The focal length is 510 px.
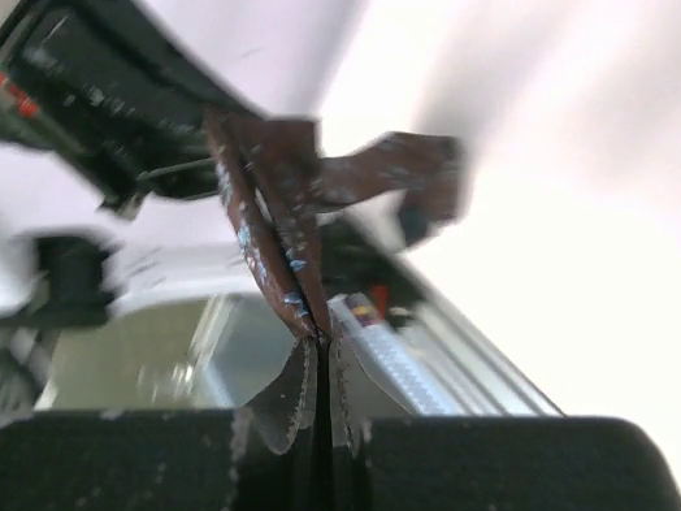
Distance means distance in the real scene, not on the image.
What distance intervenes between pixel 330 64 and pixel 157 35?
564 millimetres

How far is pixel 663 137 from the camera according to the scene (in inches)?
17.00

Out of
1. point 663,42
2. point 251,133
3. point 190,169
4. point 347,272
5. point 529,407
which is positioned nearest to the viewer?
point 251,133

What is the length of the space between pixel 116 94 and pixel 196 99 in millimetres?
32

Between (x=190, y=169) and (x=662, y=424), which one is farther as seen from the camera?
(x=662, y=424)

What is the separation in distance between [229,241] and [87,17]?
39.2 cm

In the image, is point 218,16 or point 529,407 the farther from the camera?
point 218,16

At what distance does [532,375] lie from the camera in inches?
20.70

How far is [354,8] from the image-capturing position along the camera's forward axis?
2.281 feet

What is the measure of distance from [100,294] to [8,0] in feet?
1.144

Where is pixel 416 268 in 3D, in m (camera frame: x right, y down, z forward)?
(0.094, 0.016, 0.634)

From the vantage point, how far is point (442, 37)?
59.2cm

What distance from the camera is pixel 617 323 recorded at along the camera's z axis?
1.520ft

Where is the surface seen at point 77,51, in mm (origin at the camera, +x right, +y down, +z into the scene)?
(-100, -77, 189)

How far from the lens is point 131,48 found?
20.1 cm

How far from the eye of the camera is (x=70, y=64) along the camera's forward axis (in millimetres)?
189

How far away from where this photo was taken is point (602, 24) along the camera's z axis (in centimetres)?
46.4

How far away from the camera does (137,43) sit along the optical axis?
0.201 m

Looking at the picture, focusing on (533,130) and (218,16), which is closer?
(533,130)

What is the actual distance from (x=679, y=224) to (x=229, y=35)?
59.5 centimetres

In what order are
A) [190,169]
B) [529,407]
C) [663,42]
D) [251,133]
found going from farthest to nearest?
[529,407] > [663,42] > [190,169] > [251,133]

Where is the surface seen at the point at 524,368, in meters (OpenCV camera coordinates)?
(0.191, 0.118, 0.532)

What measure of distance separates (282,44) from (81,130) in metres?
0.593
